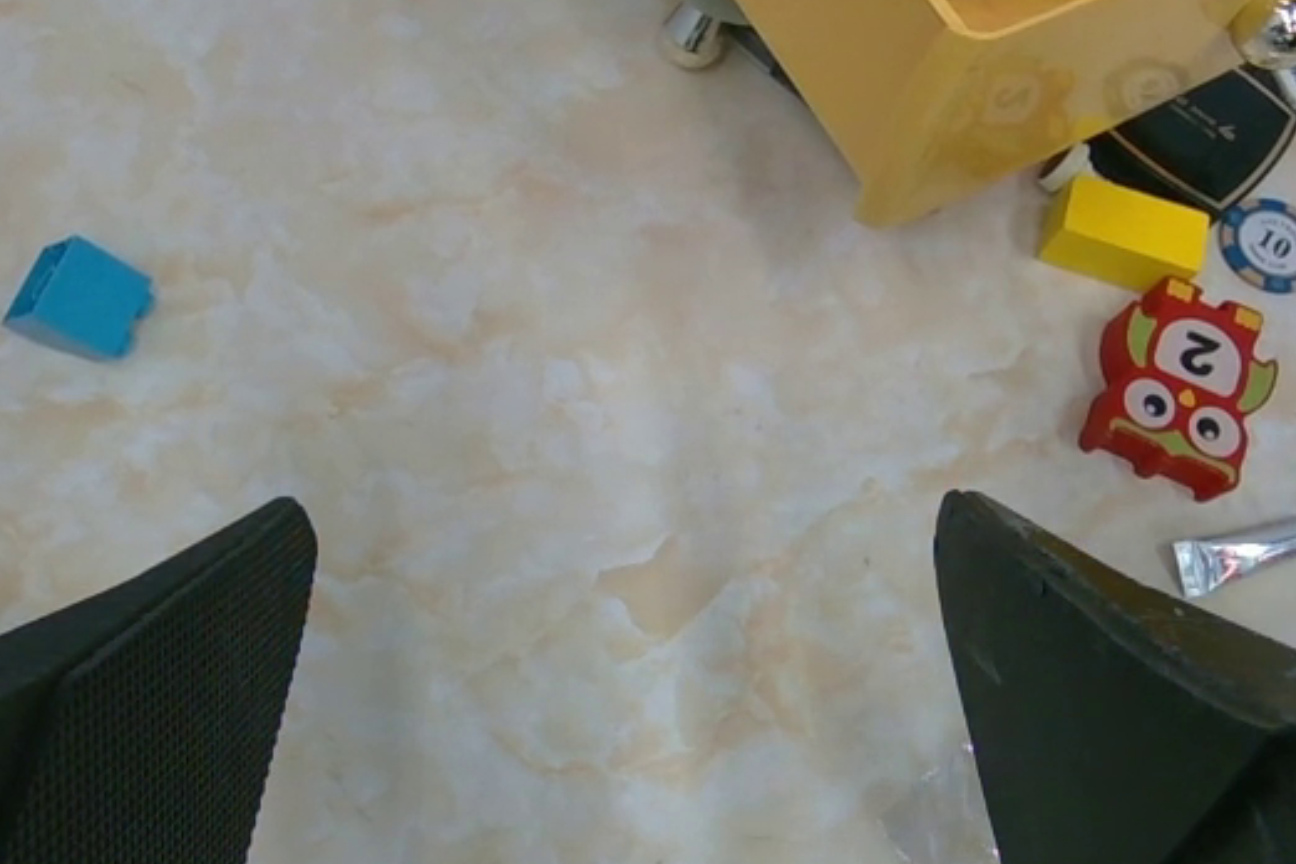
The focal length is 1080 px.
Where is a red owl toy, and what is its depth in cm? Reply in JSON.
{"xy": [1188, 378], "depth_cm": 36.5}
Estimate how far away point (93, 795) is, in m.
0.087
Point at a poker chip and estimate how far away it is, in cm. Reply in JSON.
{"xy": [1274, 249], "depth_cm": 40.3}
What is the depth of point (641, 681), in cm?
33.9
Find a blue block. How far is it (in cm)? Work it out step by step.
Position in the image: (83, 299)
Edges: (27, 273), (136, 328)
Apparent size = sqrt((136 - 27)^2 + (328 - 273)^2) = 122 px
Real size: about 4.1 cm
Distance from the camera = focal length * real size / apparent size = 1080 * 4.1 / 122 = 36.3 cm
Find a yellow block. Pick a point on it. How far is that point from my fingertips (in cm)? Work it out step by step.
Where the fingertips would meet: pixel (623, 520), depth: about 14.9 cm
Yellow block: pixel (1120, 237), depth: about 37.8 cm
Ahead = object depth - fingertip depth = 37.8 - 14.9 = 22.9 cm
Right of the fingertips: about 17.6 cm
Down from the fingertips: about -7.0 cm
Total distance = sqrt(ahead^2 + right^2 + down^2) = sqrt(22.9^2 + 17.6^2 + (-7.0)^2) = 29.7 cm
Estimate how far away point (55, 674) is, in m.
0.085
